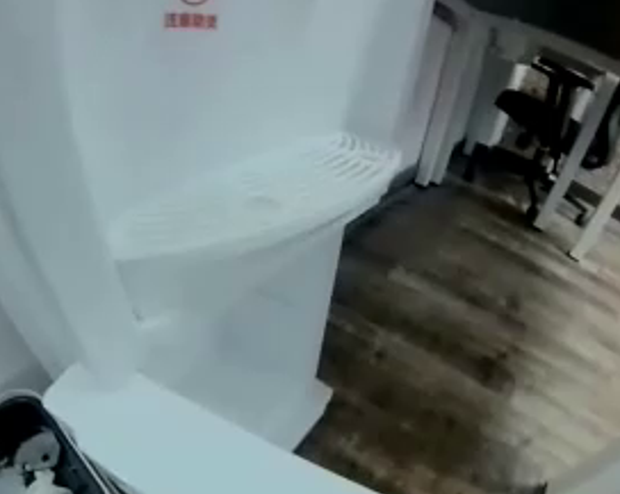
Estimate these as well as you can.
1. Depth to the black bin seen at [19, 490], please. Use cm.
26.3
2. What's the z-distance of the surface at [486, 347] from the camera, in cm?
76.6
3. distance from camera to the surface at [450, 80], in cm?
145.0
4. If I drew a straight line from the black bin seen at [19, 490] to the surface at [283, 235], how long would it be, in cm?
44.7
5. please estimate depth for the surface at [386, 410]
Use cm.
57.6
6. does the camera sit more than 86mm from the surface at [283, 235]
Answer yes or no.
Yes.
